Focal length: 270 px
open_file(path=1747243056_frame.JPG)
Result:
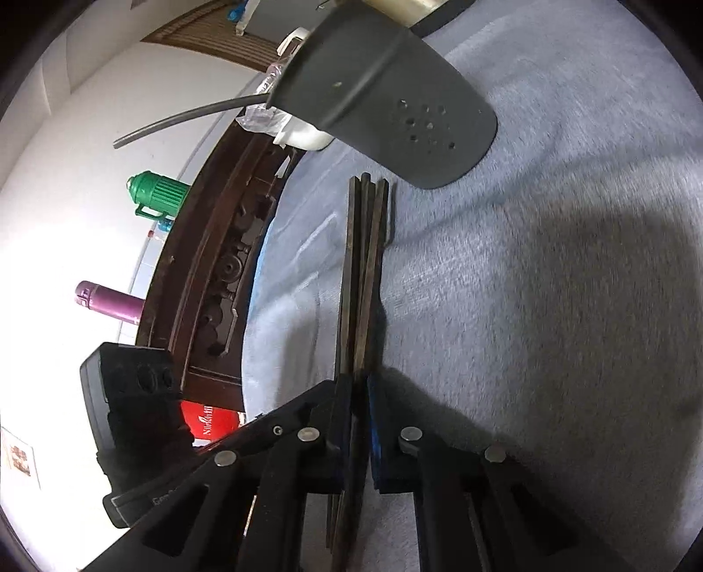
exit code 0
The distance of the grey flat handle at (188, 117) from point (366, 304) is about 0.159 m.
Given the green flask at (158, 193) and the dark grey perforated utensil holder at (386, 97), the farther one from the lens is the green flask.
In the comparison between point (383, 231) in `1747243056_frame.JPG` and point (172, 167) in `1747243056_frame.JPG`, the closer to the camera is point (383, 231) in `1747243056_frame.JPG`.
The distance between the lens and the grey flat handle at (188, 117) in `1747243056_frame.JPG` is 0.105 m.
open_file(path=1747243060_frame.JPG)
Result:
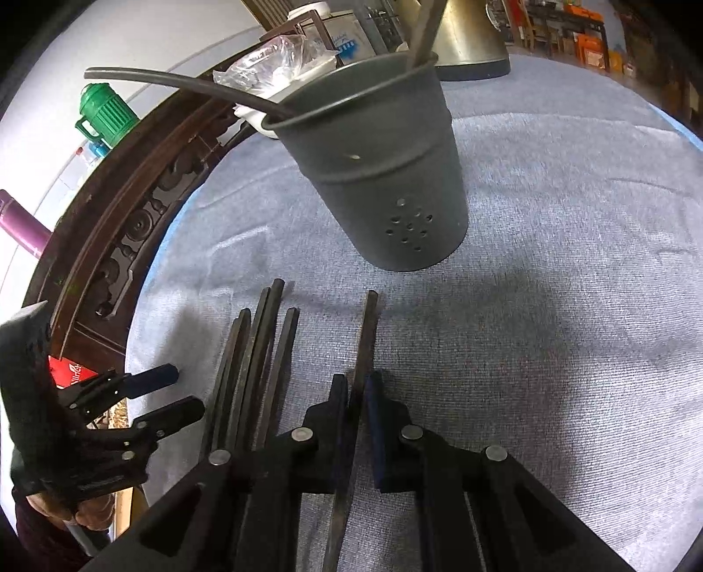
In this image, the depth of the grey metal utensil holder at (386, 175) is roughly 0.094 m.
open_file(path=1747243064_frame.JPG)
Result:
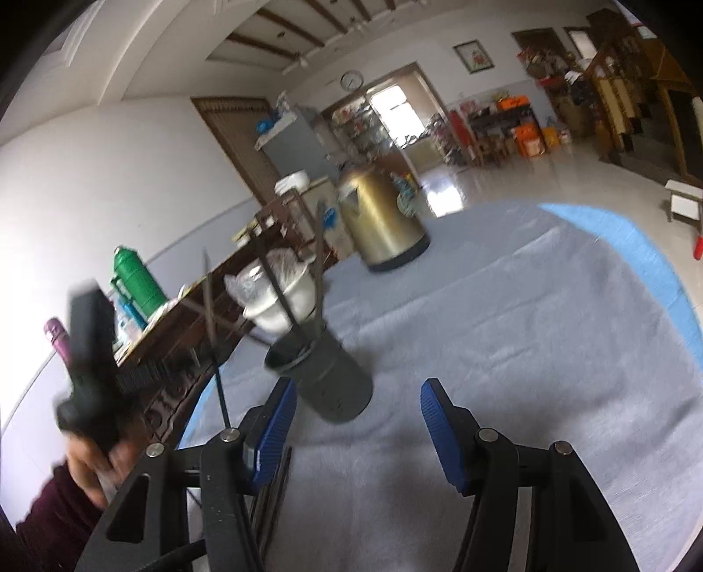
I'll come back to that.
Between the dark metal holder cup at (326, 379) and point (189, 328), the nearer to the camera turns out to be the dark metal holder cup at (326, 379).
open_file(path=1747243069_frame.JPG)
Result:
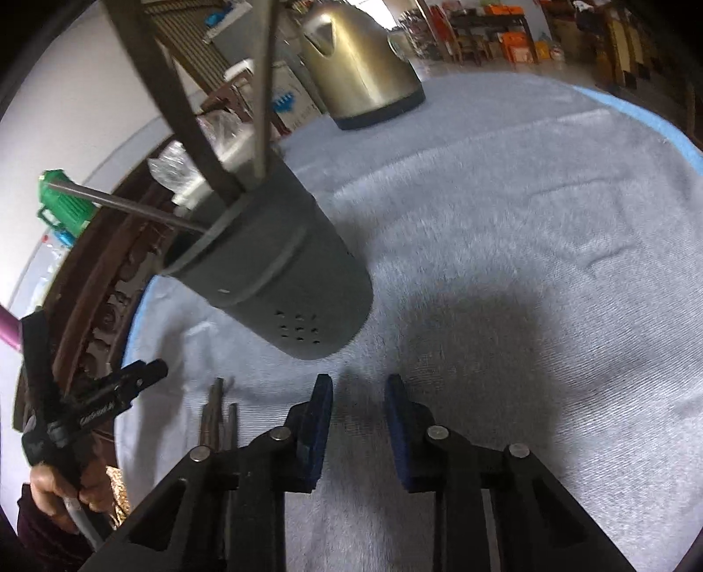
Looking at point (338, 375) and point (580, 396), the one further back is point (338, 375).
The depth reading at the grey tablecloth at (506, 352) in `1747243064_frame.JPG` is 0.241 m.
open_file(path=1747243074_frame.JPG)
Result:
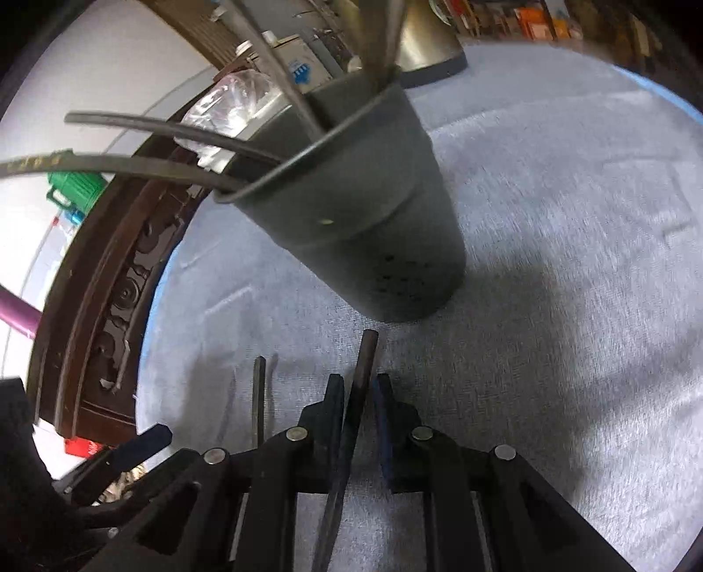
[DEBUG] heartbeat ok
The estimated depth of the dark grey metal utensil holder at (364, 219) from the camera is 0.077 m.
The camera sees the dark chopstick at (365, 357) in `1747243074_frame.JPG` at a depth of 0.131 m.
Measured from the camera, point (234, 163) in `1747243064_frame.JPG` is 2.244 m away.
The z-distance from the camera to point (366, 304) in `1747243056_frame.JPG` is 0.148 m.
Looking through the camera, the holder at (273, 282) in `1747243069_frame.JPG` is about 0.110 m away.
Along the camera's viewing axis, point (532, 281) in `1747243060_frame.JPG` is 0.117 m out.
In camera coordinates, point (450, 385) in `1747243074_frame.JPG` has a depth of 0.113 m.
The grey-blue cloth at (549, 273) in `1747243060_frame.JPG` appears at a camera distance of 0.114 m.
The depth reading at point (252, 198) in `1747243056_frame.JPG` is 0.528 m.
